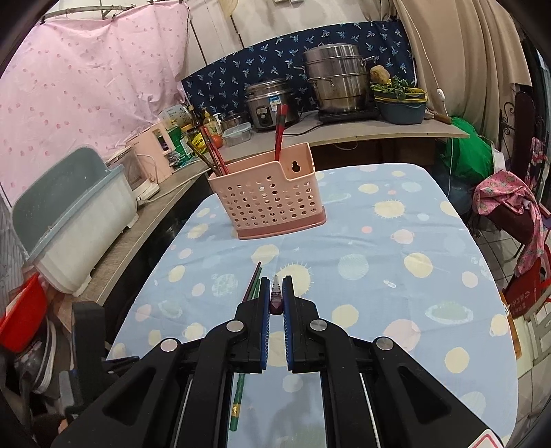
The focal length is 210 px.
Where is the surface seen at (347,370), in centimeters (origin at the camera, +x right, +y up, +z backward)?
(2.2, -4.3, -5.4)

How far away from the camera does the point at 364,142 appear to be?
76.2 cm

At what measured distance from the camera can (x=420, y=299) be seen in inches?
8.89

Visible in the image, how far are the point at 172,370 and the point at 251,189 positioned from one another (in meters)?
0.335

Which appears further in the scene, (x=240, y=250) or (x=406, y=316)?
(x=240, y=250)

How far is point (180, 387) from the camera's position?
2.20 inches

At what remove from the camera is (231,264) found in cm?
39.4

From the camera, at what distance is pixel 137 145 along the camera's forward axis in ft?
2.228

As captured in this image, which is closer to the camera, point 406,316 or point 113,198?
point 406,316

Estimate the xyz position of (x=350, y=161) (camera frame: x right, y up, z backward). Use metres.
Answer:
(0.307, 0.297, -0.831)

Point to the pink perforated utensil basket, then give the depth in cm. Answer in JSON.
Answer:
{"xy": [269, 203], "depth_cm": 38.2}

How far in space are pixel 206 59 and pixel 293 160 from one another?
1324 millimetres

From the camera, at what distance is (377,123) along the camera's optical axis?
73.9 cm

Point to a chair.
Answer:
[515, 224]

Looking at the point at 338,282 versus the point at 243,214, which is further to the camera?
the point at 243,214

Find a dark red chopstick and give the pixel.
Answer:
[276,299]

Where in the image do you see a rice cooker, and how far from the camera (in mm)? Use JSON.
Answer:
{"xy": [269, 103], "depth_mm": 889}

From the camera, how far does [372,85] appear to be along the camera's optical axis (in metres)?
0.693

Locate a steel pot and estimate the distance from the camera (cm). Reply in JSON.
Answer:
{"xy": [338, 82], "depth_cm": 69.8}

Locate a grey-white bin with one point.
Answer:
(79, 220)

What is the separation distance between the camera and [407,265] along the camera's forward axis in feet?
0.893

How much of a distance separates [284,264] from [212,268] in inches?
5.86

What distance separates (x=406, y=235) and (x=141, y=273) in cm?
93.5
